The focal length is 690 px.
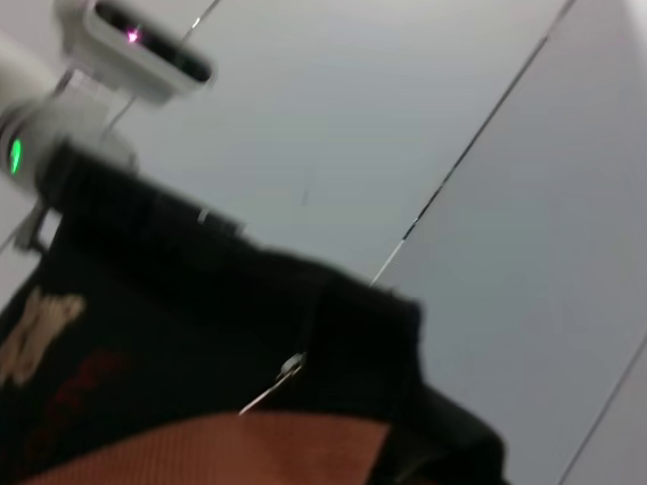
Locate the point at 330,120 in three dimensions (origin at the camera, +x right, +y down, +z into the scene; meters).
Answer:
(0.009, -0.149, 0.838)

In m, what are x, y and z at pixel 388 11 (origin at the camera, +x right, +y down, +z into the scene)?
(0.079, -0.280, 0.839)

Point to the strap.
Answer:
(204, 460)

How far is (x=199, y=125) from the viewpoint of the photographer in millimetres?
812

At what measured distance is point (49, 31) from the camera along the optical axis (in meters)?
0.753

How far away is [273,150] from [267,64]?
0.103 meters

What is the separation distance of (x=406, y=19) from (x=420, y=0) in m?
0.031

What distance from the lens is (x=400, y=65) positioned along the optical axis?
2.733ft

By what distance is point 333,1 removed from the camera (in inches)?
32.99

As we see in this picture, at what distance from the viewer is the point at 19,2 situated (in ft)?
2.425

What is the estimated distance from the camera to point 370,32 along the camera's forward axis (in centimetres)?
83.8

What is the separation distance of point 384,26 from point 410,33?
3.3 cm

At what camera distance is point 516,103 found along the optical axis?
80.3 cm

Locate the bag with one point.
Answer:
(170, 334)

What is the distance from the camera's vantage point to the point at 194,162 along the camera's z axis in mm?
813

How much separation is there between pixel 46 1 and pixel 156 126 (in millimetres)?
169
